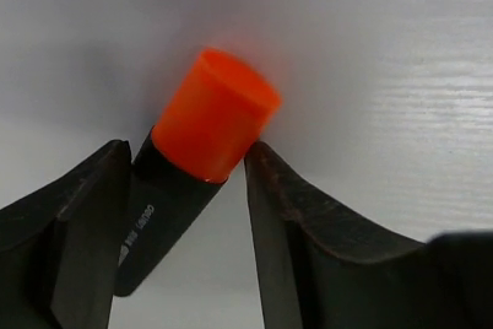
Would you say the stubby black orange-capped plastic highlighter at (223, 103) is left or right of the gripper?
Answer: right
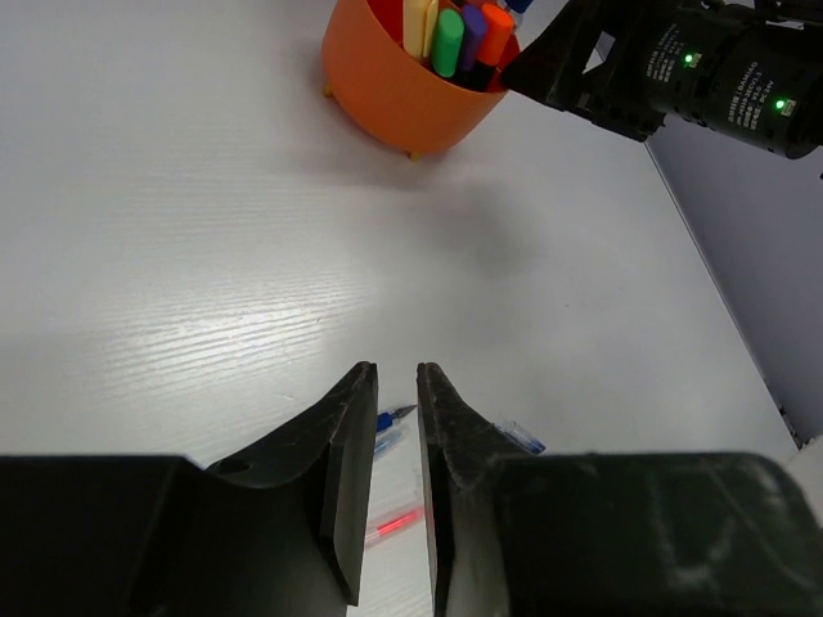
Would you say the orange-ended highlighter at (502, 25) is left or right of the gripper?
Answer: right
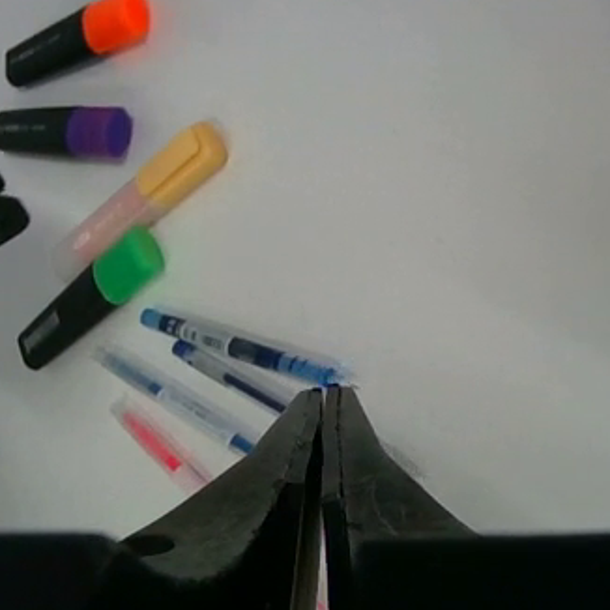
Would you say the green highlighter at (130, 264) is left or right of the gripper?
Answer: left
